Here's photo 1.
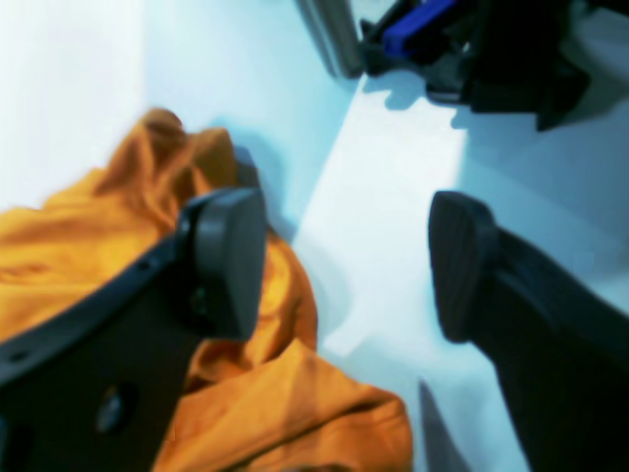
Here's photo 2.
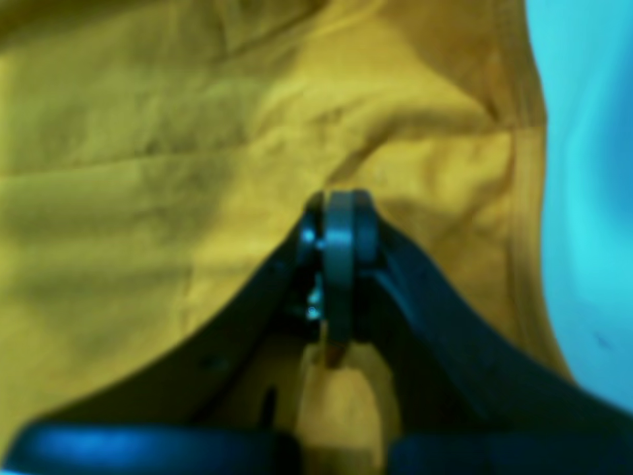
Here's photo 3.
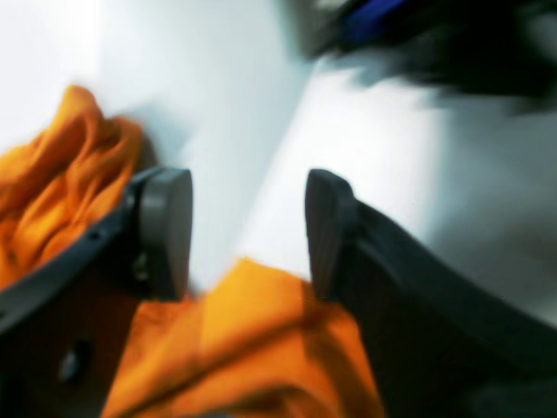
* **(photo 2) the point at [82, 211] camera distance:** 0.141 meters
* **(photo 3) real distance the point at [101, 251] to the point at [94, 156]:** 0.185 meters
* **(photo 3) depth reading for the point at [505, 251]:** 0.192 meters
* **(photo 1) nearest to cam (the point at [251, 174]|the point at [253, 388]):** the point at [253, 388]
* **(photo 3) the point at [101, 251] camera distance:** 0.070 meters
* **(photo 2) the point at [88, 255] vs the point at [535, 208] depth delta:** 0.030 meters
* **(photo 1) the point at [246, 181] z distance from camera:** 0.279 meters
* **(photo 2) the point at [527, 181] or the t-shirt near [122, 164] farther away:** the t-shirt near [122, 164]
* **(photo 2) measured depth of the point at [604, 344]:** 0.106 meters
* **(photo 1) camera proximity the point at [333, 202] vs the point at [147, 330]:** the point at [147, 330]
